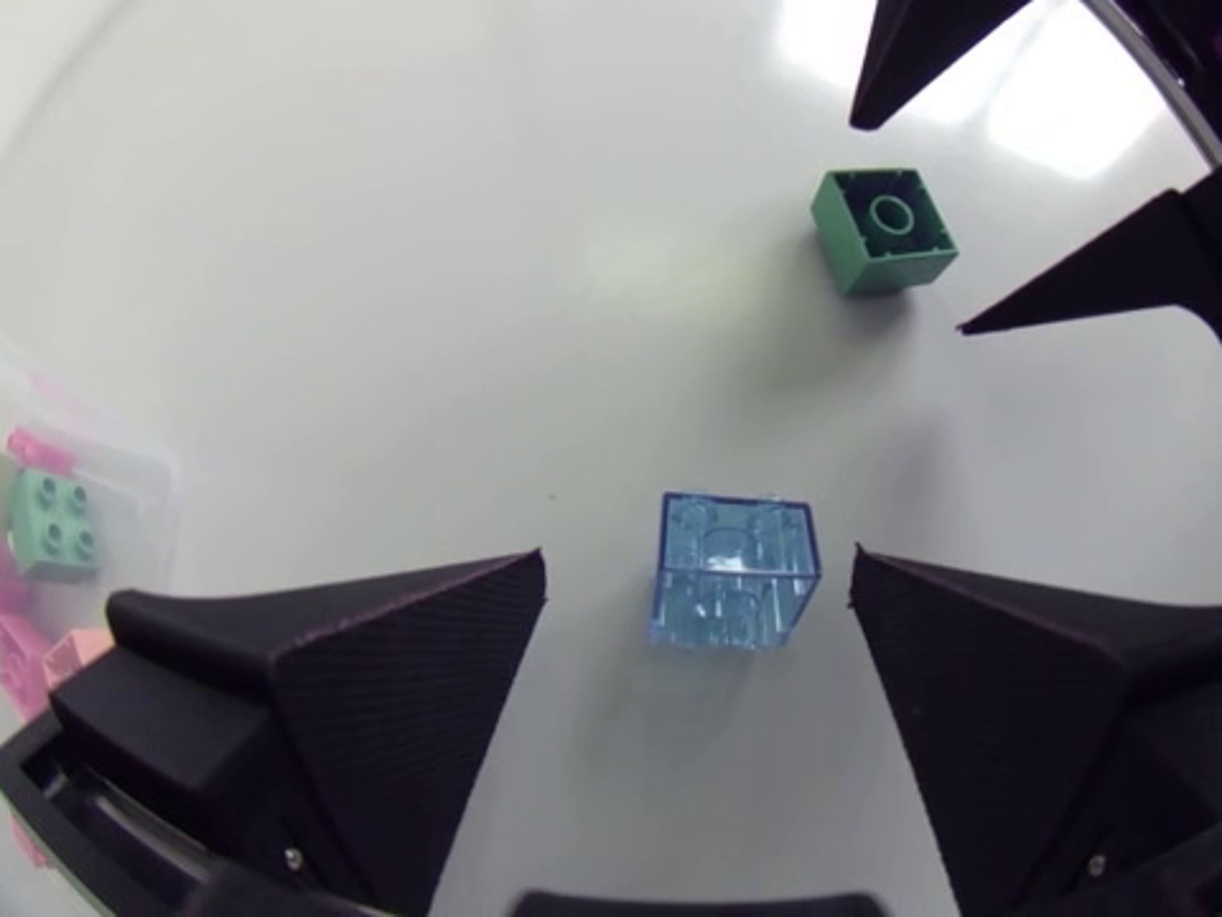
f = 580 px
Query: How far back from the lens is the blue brick at (739, 574)? (Unit: inches) Answer in a sentence.
Result: The depth is 4 in.
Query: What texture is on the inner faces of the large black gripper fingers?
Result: Fine parallel ridges
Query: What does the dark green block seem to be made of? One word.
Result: Plastic
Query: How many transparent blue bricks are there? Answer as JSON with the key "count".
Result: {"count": 1}
